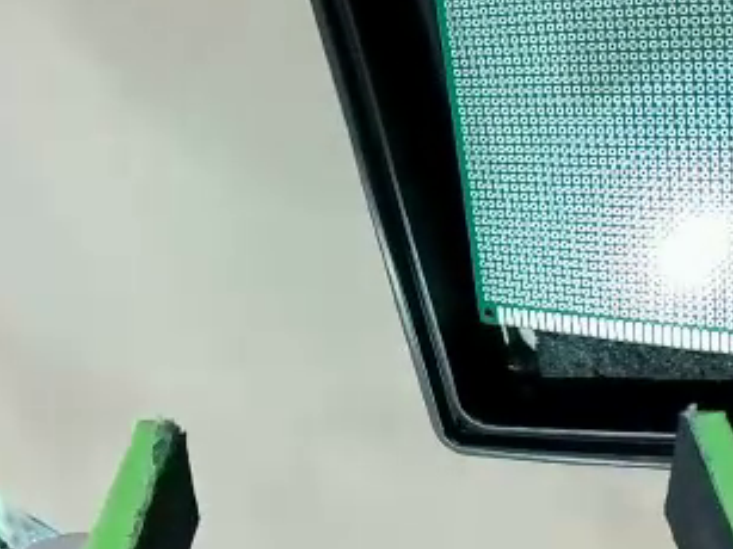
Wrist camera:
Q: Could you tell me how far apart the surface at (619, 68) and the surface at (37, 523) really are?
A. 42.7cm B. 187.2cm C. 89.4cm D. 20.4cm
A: C
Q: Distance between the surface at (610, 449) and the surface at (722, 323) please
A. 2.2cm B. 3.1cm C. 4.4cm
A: C
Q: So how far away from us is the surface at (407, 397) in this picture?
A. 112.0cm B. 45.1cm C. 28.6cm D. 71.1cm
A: C
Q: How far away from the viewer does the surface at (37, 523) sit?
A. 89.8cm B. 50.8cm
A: A
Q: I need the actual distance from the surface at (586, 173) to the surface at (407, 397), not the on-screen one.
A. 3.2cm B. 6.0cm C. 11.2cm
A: C
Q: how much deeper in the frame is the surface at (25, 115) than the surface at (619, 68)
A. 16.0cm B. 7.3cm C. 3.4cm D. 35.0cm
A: A
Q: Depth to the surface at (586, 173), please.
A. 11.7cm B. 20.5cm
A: B
